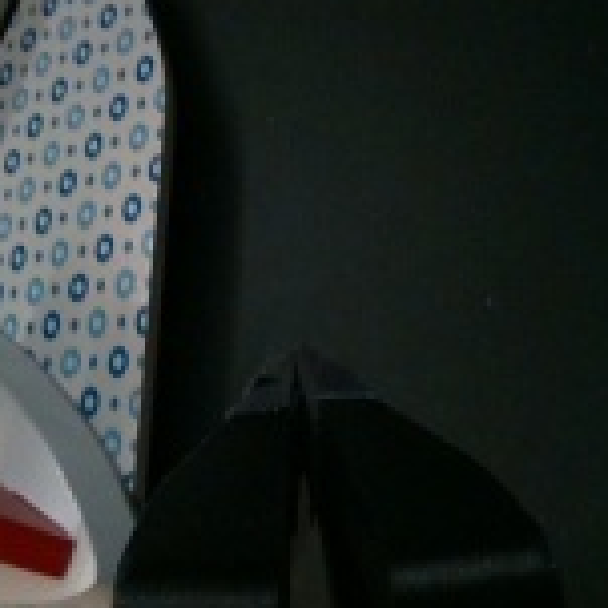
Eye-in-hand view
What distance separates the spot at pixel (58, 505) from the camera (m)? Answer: 0.204 metres.
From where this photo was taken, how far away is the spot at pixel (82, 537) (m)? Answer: 0.201 metres.
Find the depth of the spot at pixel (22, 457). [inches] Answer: 8.3 inches.
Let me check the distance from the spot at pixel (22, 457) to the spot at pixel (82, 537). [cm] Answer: 3.2 centimetres.
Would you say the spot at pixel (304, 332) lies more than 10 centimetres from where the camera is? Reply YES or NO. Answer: YES.
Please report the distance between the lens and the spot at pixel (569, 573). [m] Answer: 0.198 metres.
